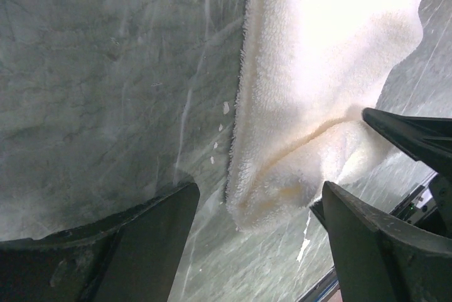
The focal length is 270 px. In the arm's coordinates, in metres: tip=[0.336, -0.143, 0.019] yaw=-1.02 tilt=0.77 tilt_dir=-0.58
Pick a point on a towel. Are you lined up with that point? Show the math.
Towel: pixel (324, 47)
Where the gripper would land if lowered straight down: (239, 173)
Gap right in the picture ≈ 0.053 m
Gap up in the picture ≈ 0.064 m
Picture right, in the arm's axes = (cos(yaw), sin(yaw)) = (cos(-1.02), sin(-1.02)) = (0.523, -0.852)
Picture up, in the arm's axes = (-sin(yaw), cos(yaw)) = (0.852, 0.523)
Move = gap right · picture right + gap up · picture up = 0.053 · (0.523, -0.852) + 0.064 · (0.852, 0.523) = (0.082, -0.012) m
New position = tip + move = (0.336, -0.143) + (0.082, -0.012) = (0.418, -0.155) m
Distance to move = √(0.082² + (-0.012)²) = 0.083 m
Lined up (within 0.02 m)? 0.083 ≥ 0.02, so no
